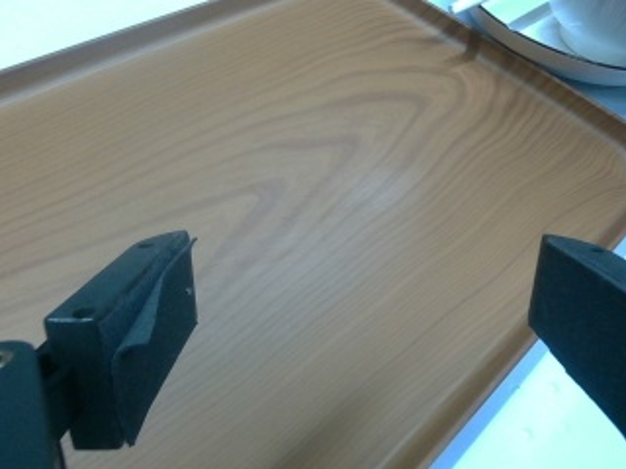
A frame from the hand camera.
> Please tell me whether the surface at (603,79) or the tray seen at (298,176) is farther from the camera.
the surface at (603,79)
